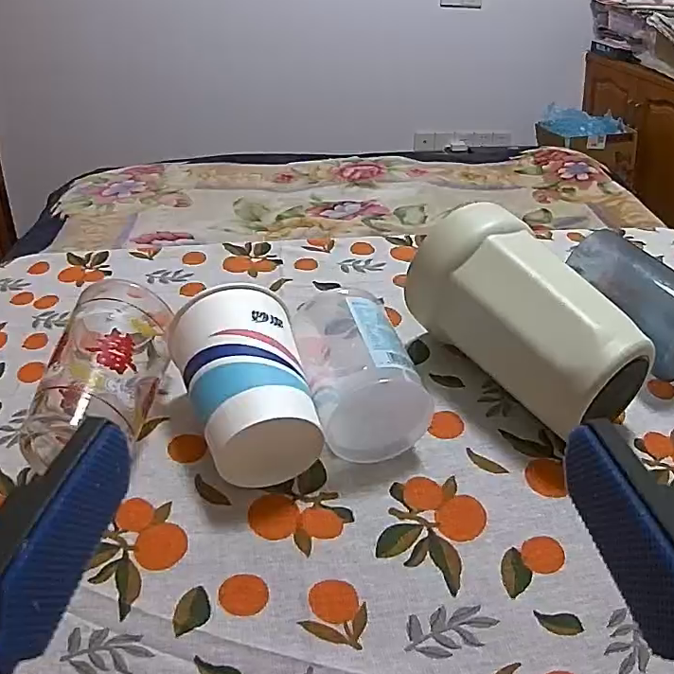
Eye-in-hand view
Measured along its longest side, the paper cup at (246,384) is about 0.102m.
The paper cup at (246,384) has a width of 0.055m.
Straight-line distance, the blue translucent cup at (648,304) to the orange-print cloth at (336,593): 0.242m.
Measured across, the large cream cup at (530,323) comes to 0.071m.
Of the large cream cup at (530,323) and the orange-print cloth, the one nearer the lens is the orange-print cloth.
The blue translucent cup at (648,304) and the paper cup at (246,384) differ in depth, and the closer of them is the paper cup.
